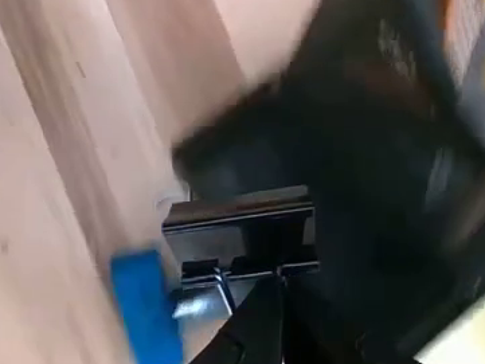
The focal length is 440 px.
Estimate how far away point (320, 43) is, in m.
0.185
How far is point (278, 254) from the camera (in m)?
0.103
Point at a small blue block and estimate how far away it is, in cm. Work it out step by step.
Position in the image: (145, 305)
Endpoints: (122, 319), (173, 304)
Size in pixels = sqrt((173 - 122)**2 + (319 - 304)**2) = 53 px
Physical size ~ 2.0 cm
Depth = focal length * physical size / size in pixels = 440 * 2.0 / 53 = 16.6 cm
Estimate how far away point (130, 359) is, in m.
0.177
